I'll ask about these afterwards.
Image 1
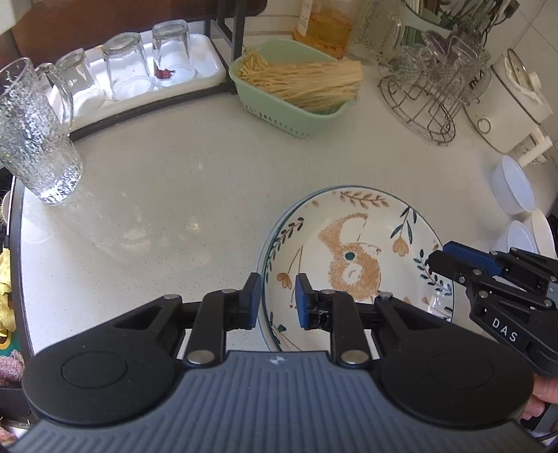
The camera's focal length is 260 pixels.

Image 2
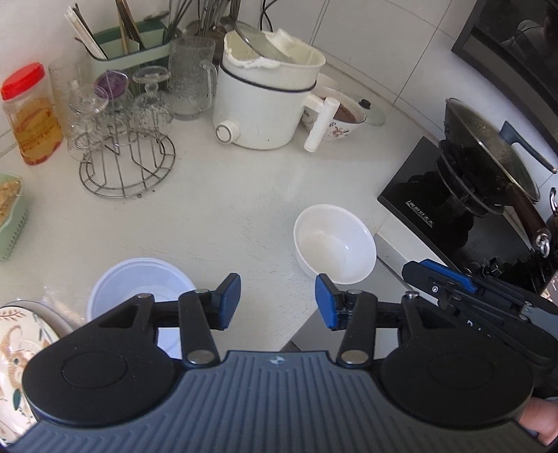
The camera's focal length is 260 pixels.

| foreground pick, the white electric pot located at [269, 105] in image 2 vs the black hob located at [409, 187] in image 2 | the white electric pot |
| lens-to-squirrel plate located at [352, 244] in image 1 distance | 23 cm |
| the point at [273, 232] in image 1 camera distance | 20 cm |
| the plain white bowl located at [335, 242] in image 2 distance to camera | 38 cm |
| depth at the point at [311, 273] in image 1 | 22 cm |
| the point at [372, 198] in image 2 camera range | 47 cm |
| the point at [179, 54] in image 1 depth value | 28 cm |
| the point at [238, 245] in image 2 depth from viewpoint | 34 cm |
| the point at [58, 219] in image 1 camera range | 21 cm |
